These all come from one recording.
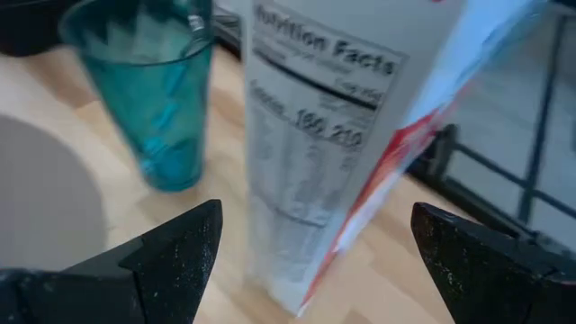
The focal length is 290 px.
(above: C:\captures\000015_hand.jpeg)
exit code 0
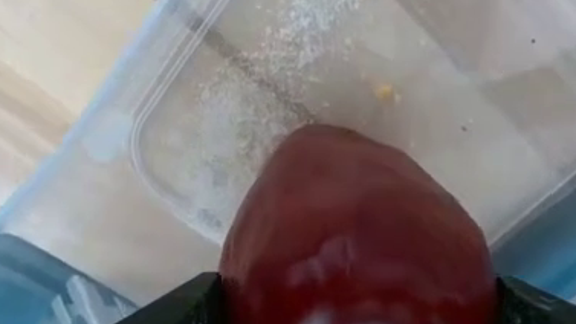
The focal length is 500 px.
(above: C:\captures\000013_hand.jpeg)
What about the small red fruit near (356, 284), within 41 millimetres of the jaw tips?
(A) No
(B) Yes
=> B
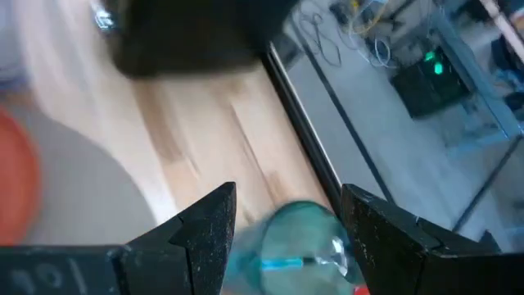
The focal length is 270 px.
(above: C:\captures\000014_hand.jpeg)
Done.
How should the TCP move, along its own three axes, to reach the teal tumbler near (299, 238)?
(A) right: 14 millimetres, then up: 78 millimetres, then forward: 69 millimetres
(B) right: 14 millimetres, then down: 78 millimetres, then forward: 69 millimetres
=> B
